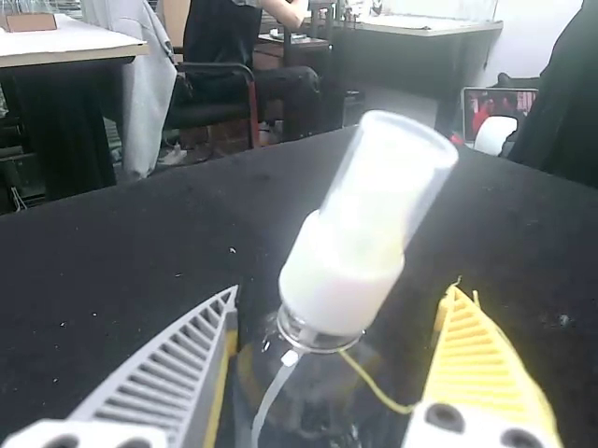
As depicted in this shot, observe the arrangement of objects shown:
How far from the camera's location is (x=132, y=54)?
0.965 meters

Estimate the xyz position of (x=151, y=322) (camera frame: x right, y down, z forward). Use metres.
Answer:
(-0.078, 0.059, 0.242)

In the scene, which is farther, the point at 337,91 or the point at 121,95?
the point at 337,91

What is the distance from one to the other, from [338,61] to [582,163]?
172.6 centimetres

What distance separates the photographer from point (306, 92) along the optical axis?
174.0cm

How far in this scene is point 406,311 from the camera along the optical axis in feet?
0.841

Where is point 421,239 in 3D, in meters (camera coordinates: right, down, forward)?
(0.102, 0.016, 0.325)

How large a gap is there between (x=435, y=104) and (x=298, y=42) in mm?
723

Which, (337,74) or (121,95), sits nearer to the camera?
(121,95)

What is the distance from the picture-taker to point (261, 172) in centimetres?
42.0

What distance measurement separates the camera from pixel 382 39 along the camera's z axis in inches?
79.14

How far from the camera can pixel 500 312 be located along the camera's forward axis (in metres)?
0.258

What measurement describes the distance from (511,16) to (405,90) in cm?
52.6

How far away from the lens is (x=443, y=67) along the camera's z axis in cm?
195.1

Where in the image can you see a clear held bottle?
(308, 393)

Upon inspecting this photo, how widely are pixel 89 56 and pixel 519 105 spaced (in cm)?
139.6

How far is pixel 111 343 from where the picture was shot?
0.752ft

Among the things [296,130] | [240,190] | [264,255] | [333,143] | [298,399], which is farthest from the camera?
[296,130]
